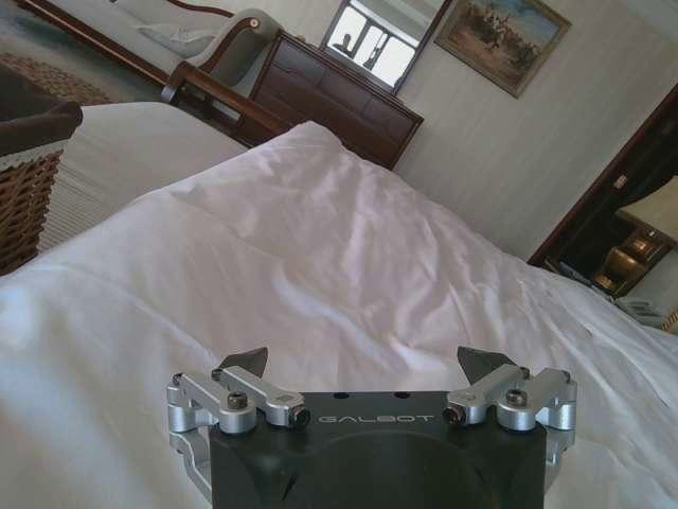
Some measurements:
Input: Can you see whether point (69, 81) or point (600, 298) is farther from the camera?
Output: Point (69, 81).
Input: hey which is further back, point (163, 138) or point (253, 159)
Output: Point (163, 138).
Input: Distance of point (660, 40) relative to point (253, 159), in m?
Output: 3.68 metres.
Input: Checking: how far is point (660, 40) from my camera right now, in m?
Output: 3.06 metres.
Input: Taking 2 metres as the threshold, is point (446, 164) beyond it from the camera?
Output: Yes.
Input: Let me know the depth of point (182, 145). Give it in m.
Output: 1.21 metres.
